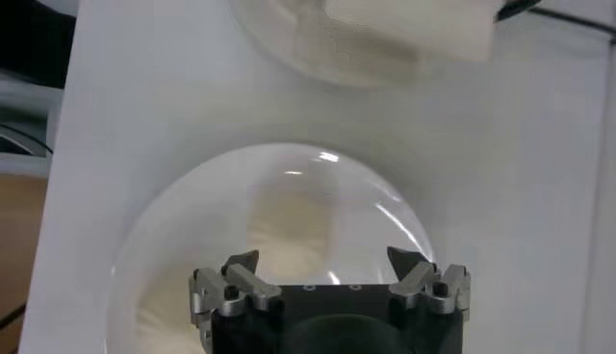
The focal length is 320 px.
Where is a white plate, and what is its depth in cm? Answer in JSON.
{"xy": [285, 199], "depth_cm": 30.8}
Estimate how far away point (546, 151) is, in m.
0.361
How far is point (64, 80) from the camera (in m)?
0.716
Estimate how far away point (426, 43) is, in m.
0.138
